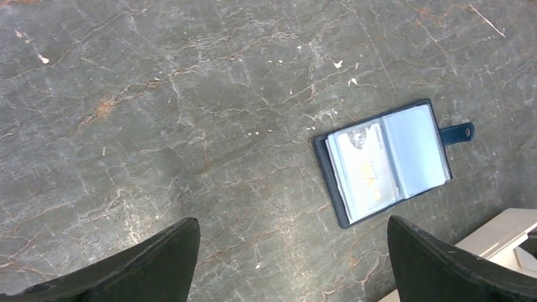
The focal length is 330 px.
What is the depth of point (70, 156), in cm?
27.1
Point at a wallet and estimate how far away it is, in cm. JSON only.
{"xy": [381, 157], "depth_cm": 35.8}
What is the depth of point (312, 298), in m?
0.345
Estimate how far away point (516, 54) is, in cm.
44.0
